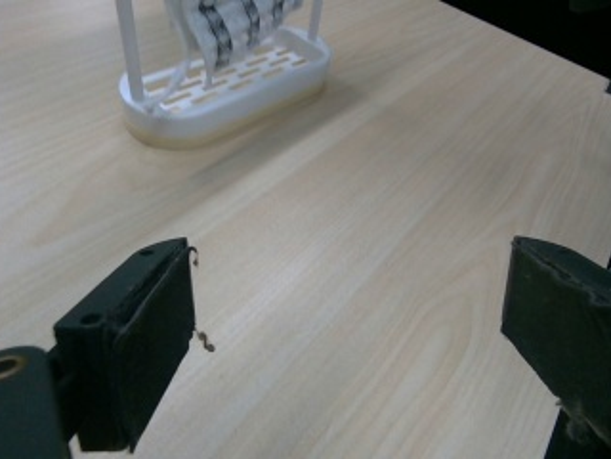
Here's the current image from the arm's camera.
Point (x=377, y=220) lies at roughly 10in from the camera.
Point (x=176, y=184) is at a depth of 10in.
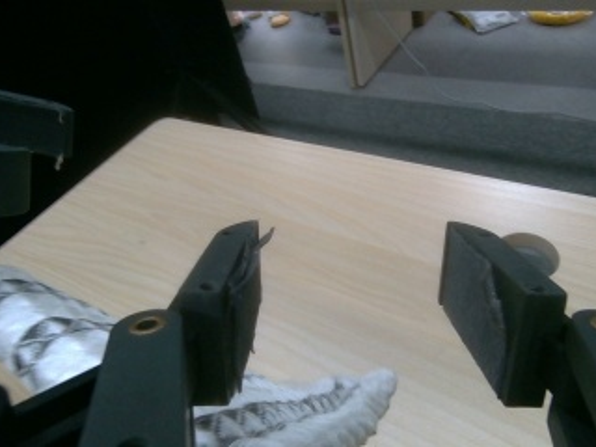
The cloth at (x=32, y=321) lies at roughly 5in from the camera.
Point (x=423, y=315) is at a depth of 12in.
